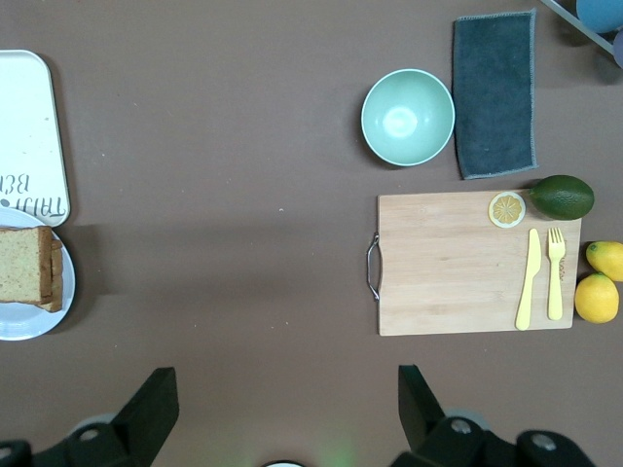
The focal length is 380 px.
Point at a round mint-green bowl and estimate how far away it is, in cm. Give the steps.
Pixel: (407, 112)
Edges: (407, 69), (407, 165)
Size in the image = 165 − 69 = 96 px
Real size ≈ 13.5 cm
Distance = focal length × real size / size in the image = 380 × 13.5 / 96 = 53.4 cm
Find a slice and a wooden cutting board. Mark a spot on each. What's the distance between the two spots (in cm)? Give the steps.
Slice: at (24, 247), depth ≈ 54.4 cm
Wooden cutting board: at (453, 268), depth ≈ 61.5 cm
Difference in the image plane ≈ 65.1 cm
Depth difference = 61.5 − 54.4 = 7.1 cm
Straight-line distance = √(difference in the image plane² + depth difference²) = √(65.1² + 7.1²) = 65.5 cm
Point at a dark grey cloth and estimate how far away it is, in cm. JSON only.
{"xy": [494, 44], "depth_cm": 55.9}
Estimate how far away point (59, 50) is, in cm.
56.0
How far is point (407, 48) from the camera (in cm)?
56.4
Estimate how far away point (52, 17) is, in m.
0.552
